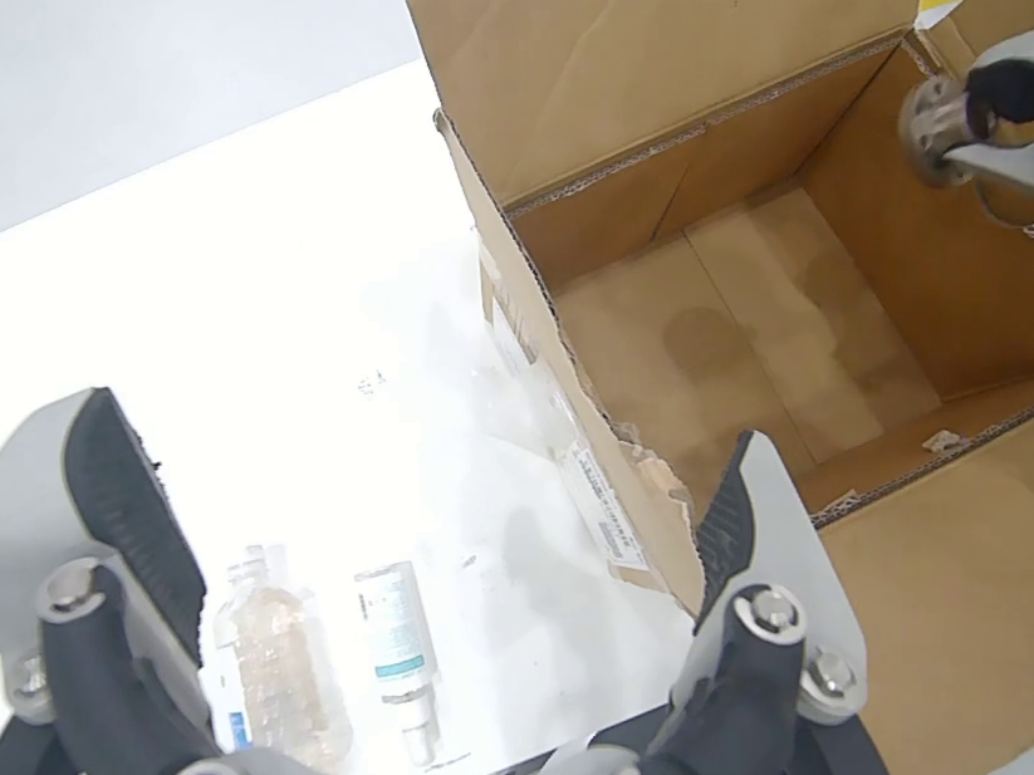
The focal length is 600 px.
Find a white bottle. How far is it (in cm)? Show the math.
Location: (388, 593)
Opposite edges: (382, 566), (426, 766)
Span in pixels = sqrt((426 - 382)^2 + (766 - 566)^2) = 205 px
Actual span: about 14.6 cm
Depth = focal length * actual span / span in pixels = 600 * 14.6 / 205 = 42.7 cm
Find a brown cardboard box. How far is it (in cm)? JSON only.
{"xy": [674, 86], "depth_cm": 34.0}
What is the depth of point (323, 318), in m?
0.522
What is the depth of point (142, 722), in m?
0.070
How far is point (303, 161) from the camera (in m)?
0.553
